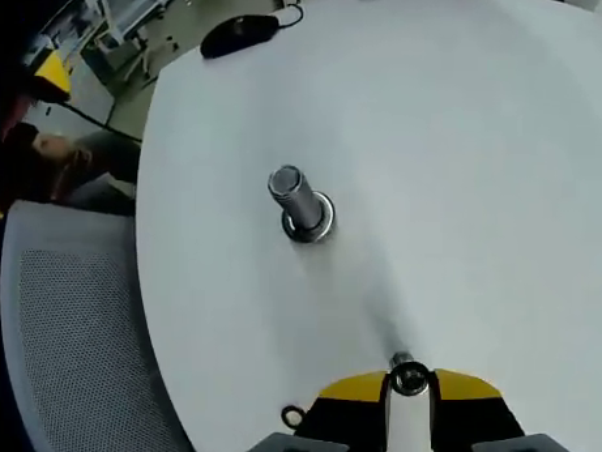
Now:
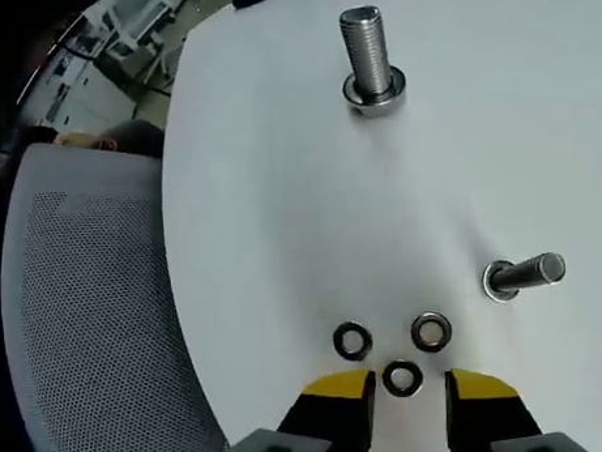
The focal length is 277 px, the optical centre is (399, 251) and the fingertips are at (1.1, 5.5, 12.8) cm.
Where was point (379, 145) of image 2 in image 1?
[314, 263]
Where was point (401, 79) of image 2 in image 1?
[331, 212]
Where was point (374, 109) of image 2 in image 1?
[308, 237]
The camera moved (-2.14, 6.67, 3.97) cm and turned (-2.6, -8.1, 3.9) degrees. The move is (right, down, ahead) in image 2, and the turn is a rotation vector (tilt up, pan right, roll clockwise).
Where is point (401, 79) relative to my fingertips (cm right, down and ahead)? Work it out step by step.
Match in image 1: (331, 212)
Lens distortion: too large to triangulate
Depth ≈ 13.5 cm
Right of the camera ≈ 0.1 cm
Down from the camera ≈ -9.8 cm
Offset = (right, down, depth) - fingertips = (0.1, -9.8, 13.5) - (1.1, 5.5, 12.8) = (-1.0, -15.3, 0.7) cm
Between the fingers? no
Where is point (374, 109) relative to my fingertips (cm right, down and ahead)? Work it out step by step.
Match in image 1: (308, 237)
Lens distortion: too large to triangulate
Depth ≈ 13.9 cm
Right of the camera ≈ -1.4 cm
Down from the camera ≈ -8.0 cm
Offset = (right, down, depth) - fingertips = (-1.4, -8.0, 13.9) - (1.1, 5.5, 12.8) = (-2.5, -13.5, 1.1) cm
Between the fingers? no
